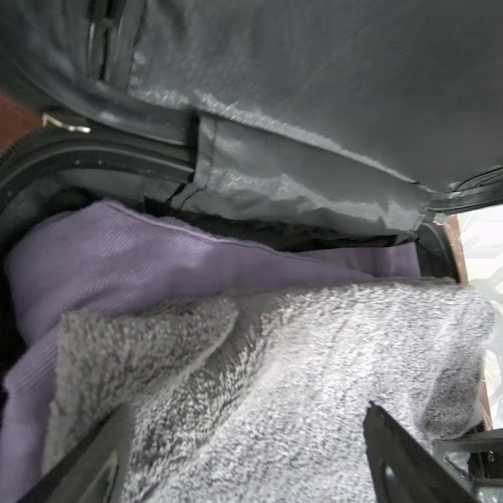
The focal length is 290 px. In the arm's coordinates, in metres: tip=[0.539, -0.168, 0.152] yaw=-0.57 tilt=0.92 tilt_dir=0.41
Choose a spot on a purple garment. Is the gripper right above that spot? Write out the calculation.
Purple garment: at (110, 261)
Spot straight below the gripper: (217, 413)
Offset right in the picture ≈ -0.039 m
Offset up in the picture ≈ 0.052 m
Picture right, in the arm's axes = (cos(yaw), sin(yaw)) = (cos(-0.57), sin(-0.57)) = (0.842, -0.540)
Picture up, in the arm's axes = (-sin(yaw), cos(yaw)) = (0.540, 0.842)
Move = offset right * picture right + offset up * picture up = -0.039 * (0.842, -0.540) + 0.052 * (0.540, 0.842) = (-0.005, 0.065) m
Target = tip + move = (0.539, -0.168) + (-0.005, 0.065) = (0.534, -0.103) m
Length of the move = sqrt((-0.005)^2 + 0.065^2) = 0.065 m
Lined up (within 0.02 m)? 0.065 >= 0.02, so no
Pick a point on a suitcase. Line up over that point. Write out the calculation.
Suitcase: at (297, 124)
Spot straight below the gripper: (217, 413)
Offset right in the picture ≈ 0.043 m
Offset up in the picture ≈ 0.132 m
Picture right, in the arm's axes = (cos(yaw), sin(yaw)) = (cos(-0.57), sin(-0.57)) = (0.842, -0.540)
Picture up, in the arm's axes = (-sin(yaw), cos(yaw)) = (0.540, 0.842)
Move = offset right * picture right + offset up * picture up = 0.043 * (0.842, -0.540) + 0.132 * (0.540, 0.842) = (0.107, 0.088) m
Target = tip + move = (0.539, -0.168) + (0.107, 0.088) = (0.646, -0.080) m
Length of the move = sqrt(0.107^2 + 0.088^2) = 0.139 m
Lined up to begin with (within 0.02 m)? 0.139 >= 0.02, so no
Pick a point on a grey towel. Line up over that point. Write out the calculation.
Grey towel: at (248, 377)
Spot straight below the gripper: (217, 413)
Offset right in the picture ≈ 0.013 m
Offset up in the picture ≈ 0.011 m
Picture right, in the arm's axes = (cos(yaw), sin(yaw)) = (cos(-0.57), sin(-0.57)) = (0.842, -0.540)
Picture up, in the arm's axes = (-sin(yaw), cos(yaw)) = (0.540, 0.842)
Move = offset right * picture right + offset up * picture up = 0.013 * (0.842, -0.540) + 0.011 * (0.540, 0.842) = (0.017, 0.002) m
Target = tip + move = (0.539, -0.168) + (0.017, 0.002) = (0.556, -0.166) m
Length of the move = sqrt(0.017^2 + 0.002^2) = 0.017 m
Lined up to begin with (within 0.02 m)? 0.017 < 0.02, so yes
